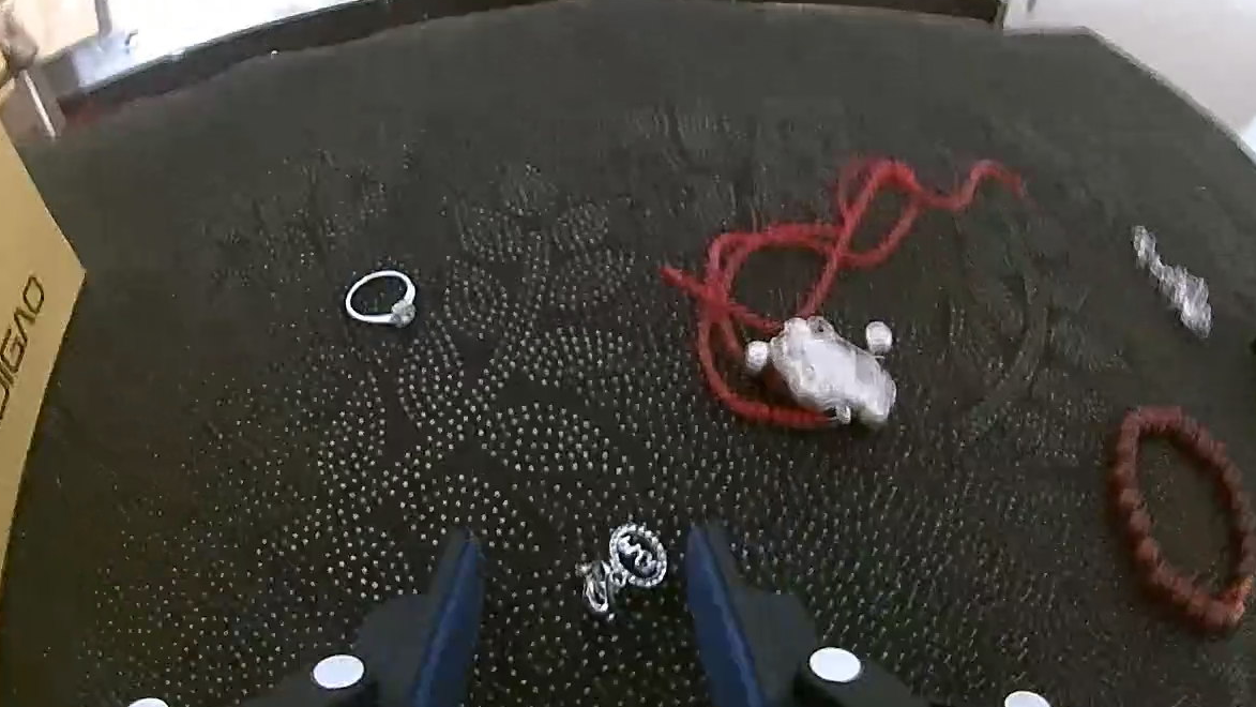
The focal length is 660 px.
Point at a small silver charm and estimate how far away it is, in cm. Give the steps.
Position in the image: (637, 558)
Endpoints: (584, 596), (659, 539)
Size in the image = sqrt((659 - 584)^2 + (596 - 539)^2) = 94 px
Physical size: about 1.9 cm
Depth = focal length * physical size / size in the image = 660 * 1.9 / 94 = 13.3 cm
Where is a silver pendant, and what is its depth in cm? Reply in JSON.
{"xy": [828, 375], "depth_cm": 13.8}
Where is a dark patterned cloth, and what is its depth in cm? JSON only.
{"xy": [244, 466], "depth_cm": 14.2}
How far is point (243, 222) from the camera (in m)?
0.199
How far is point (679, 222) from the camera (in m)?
0.187
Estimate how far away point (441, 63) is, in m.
0.260
